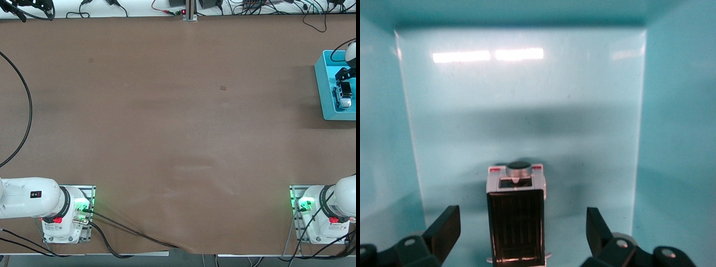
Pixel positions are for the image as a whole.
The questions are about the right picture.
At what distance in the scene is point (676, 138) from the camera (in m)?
0.169

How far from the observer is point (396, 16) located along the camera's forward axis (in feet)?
0.532

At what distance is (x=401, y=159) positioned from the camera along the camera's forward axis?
0.177m

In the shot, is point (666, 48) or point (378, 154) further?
point (666, 48)

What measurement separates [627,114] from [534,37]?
0.114 m

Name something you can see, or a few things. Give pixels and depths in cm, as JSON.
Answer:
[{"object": "white jeep toy", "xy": [517, 222], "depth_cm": 16.2}]

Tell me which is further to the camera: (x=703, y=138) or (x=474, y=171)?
(x=474, y=171)

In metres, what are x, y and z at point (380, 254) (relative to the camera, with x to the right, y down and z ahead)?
(-0.077, 0.058, 0.104)

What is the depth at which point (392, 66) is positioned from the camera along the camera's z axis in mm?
171

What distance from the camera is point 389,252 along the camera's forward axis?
0.104 metres

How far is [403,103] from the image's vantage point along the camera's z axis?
0.184m

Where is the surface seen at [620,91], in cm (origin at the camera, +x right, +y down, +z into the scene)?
(7.7, -4.0, 20.4)

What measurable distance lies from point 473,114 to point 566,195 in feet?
0.402

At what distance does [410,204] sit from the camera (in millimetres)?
189

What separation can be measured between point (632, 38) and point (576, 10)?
2.43 inches

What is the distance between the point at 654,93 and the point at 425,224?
0.823 ft

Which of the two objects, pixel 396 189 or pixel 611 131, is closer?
pixel 396 189

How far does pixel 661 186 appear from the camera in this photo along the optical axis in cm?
18.9
